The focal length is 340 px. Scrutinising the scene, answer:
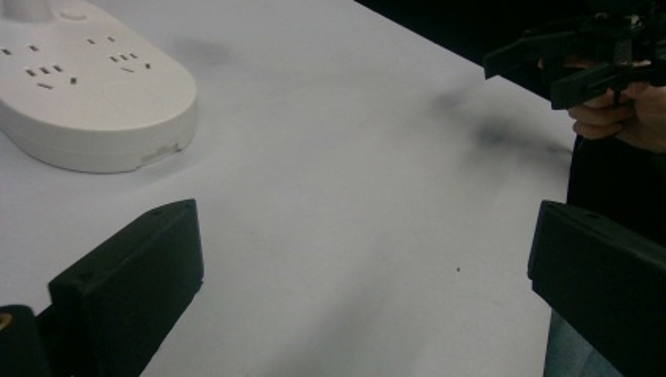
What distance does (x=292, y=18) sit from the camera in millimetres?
448

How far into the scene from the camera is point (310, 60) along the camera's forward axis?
37.3cm

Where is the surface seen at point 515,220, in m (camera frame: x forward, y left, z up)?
(0.277, -0.149, -0.026)

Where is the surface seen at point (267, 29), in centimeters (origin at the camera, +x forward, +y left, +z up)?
(40.0, 7.7, 18.8)

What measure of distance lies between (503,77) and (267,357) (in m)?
0.57

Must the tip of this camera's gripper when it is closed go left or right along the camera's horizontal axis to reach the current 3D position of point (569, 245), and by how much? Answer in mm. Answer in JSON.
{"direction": "right", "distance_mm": 43}

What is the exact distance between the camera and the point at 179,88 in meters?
0.21

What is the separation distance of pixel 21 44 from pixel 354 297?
0.24 m

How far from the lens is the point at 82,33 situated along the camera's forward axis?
0.22 m

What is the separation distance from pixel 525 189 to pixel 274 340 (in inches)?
10.68

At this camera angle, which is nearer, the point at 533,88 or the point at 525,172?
the point at 525,172

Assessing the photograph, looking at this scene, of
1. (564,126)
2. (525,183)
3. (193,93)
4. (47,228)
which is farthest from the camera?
(564,126)

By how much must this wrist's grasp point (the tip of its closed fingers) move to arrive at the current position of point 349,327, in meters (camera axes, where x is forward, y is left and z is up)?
(0.056, 0.001, -0.062)

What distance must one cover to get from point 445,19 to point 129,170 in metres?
0.59

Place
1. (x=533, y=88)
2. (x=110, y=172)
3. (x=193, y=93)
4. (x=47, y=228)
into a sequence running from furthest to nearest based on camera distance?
(x=533, y=88) > (x=193, y=93) > (x=110, y=172) > (x=47, y=228)

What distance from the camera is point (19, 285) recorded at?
140mm

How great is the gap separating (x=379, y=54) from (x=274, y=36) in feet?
0.46

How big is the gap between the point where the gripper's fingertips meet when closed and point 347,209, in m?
0.12

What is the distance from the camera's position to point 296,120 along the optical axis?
0.28 metres

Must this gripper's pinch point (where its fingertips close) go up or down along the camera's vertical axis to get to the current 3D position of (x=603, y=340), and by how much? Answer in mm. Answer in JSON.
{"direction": "down", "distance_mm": 23}

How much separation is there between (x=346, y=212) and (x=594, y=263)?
162 millimetres

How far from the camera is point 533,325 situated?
20.3cm

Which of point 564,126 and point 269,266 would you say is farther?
point 564,126

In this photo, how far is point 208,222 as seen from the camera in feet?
0.62

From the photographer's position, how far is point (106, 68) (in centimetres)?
20.4

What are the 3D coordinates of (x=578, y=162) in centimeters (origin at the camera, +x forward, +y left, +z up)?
(38.3, -27.8, 3.0)
